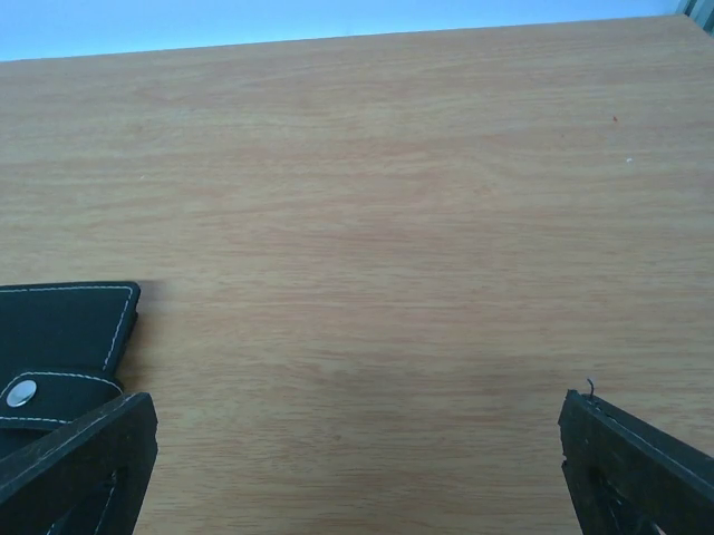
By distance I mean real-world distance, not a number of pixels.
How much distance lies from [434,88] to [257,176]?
140mm

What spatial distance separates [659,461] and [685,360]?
0.125 metres

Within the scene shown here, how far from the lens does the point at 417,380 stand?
164 millimetres

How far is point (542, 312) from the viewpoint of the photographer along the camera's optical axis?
179 millimetres

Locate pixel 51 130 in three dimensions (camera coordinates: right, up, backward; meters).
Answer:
(-0.207, 0.091, -0.297)

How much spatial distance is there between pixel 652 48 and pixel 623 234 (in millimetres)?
206

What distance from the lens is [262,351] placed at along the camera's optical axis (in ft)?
0.579

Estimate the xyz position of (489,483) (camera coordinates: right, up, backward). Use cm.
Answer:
(4.3, -7.0, -14.0)

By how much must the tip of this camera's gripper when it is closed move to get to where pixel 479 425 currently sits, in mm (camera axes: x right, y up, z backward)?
(43, -22, -57)

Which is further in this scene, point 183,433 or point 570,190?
point 570,190

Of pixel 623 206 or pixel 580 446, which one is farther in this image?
pixel 623 206

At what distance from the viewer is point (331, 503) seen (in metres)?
0.139

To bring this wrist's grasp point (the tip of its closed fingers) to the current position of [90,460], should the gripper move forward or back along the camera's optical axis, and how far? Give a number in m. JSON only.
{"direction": "back", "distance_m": 0.022}

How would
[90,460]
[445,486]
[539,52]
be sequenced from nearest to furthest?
[90,460], [445,486], [539,52]

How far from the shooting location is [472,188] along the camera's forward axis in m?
0.231

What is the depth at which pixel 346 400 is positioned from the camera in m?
0.161

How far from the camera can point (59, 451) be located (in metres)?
0.067

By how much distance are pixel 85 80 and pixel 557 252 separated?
1.195 feet

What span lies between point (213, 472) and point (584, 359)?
140 millimetres

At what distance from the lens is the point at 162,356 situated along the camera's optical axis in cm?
17.8

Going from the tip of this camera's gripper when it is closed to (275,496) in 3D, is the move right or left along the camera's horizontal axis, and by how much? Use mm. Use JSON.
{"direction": "left", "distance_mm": 26}

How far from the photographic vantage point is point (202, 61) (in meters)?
0.351

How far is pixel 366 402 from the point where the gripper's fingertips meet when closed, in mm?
67

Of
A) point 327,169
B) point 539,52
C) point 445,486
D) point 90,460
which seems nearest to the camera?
point 90,460

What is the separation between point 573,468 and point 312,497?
85mm

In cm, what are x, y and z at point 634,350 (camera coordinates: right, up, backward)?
(10.7, -3.3, -16.6)

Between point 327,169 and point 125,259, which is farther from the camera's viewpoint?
point 327,169
